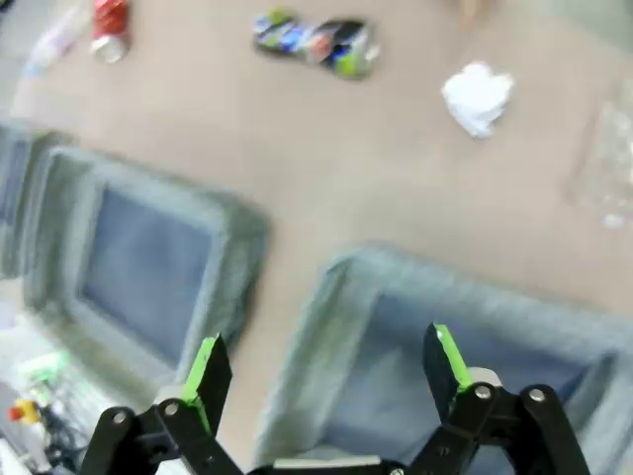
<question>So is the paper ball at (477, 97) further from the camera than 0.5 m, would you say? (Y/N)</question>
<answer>N</answer>
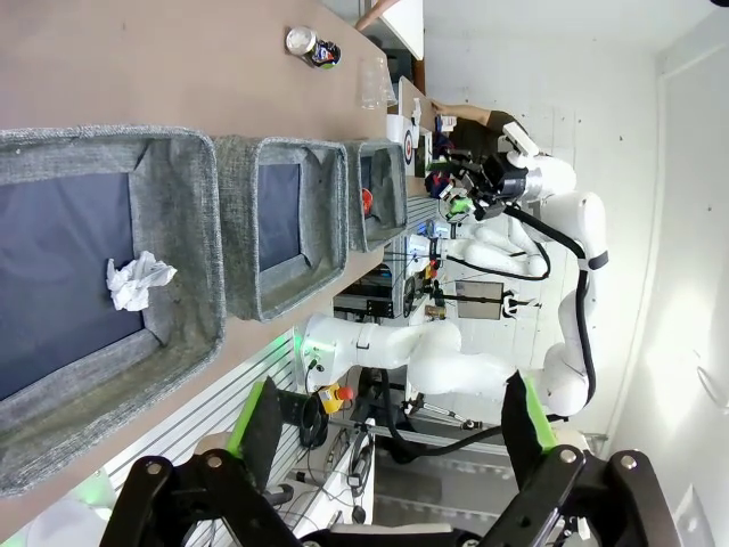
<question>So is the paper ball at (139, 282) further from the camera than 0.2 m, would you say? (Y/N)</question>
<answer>Y</answer>
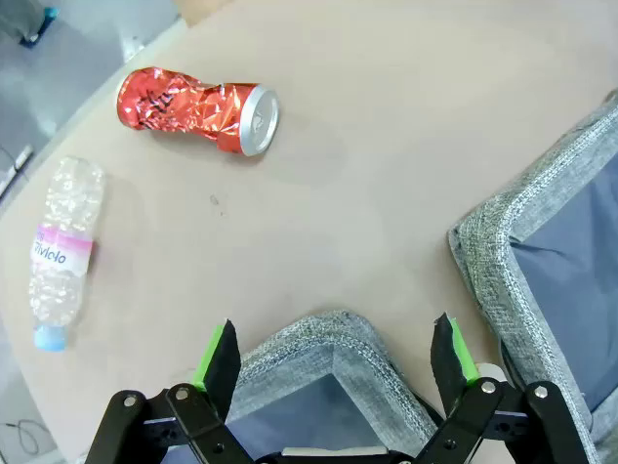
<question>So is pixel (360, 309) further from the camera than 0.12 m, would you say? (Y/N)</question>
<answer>Y</answer>
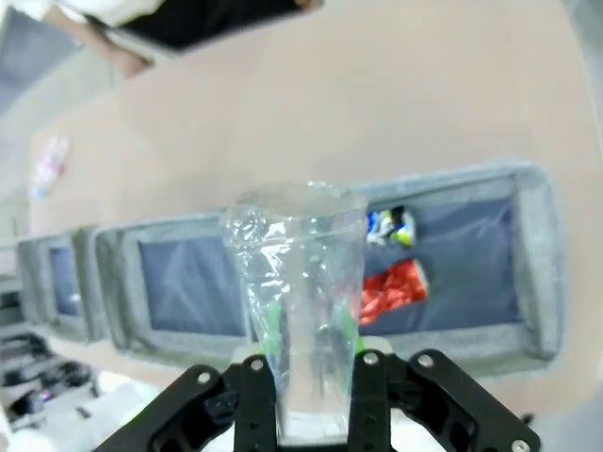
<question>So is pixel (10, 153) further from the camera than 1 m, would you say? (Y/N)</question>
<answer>Y</answer>
